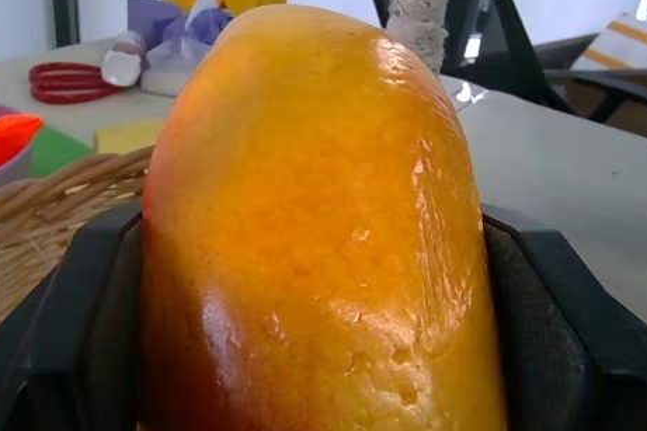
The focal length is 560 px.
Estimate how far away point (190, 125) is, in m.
0.084
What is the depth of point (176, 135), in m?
0.085
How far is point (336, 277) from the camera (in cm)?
6.8
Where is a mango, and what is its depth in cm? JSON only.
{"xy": [323, 260], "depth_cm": 6.8}
